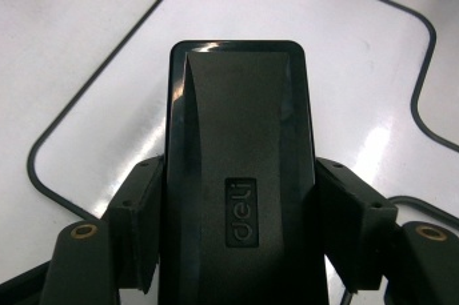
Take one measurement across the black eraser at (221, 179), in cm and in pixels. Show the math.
True size ≈ 4.3 cm
Edge pixels: (166, 179), (314, 179)
Size in pixels = 314 − 166 = 148 px
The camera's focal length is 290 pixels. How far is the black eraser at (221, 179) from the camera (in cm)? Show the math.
Depth = focal length × true size ÷ size in pixels = 290 × 4.3 ÷ 148 = 8.4 cm
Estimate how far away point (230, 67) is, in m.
0.092
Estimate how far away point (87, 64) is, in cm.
16.5
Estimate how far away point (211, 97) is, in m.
0.089
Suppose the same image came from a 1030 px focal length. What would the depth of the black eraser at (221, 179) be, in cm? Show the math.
Depth = focal length × true size ÷ size in pixels = 1030 × 4.3 ÷ 148 = 29.9 cm
